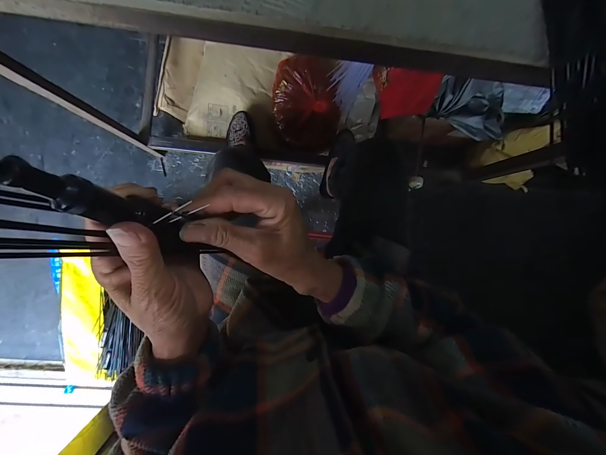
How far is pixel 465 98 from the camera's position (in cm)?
82.7

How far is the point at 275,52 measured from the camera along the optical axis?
3.007ft

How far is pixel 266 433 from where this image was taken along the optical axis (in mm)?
202

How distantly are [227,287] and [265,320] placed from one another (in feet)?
0.328

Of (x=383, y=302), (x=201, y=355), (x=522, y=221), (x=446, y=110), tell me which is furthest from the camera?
(x=522, y=221)

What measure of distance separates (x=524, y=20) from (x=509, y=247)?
46.00 inches

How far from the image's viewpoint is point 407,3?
26.1cm

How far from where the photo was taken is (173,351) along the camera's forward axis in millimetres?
204

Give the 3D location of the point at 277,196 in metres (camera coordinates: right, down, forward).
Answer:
(-0.019, -0.022, 0.196)

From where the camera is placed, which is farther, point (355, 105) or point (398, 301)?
point (355, 105)

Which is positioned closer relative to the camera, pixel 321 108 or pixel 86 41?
pixel 321 108

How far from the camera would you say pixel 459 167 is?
1036 millimetres

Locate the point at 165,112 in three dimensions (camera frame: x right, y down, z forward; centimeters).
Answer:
(-51.8, -43.3, 101.4)

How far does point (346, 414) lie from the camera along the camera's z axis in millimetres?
186

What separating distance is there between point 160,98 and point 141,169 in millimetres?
277

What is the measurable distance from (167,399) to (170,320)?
7.7cm

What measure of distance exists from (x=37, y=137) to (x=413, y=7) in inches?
51.97

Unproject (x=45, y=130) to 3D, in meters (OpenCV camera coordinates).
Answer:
(-0.943, -0.354, 0.985)

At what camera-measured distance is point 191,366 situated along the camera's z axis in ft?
0.700

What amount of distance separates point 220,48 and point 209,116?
0.219 metres

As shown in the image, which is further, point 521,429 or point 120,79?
point 120,79

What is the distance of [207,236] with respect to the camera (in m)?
0.182

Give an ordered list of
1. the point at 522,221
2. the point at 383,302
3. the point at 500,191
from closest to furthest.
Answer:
the point at 383,302 → the point at 500,191 → the point at 522,221
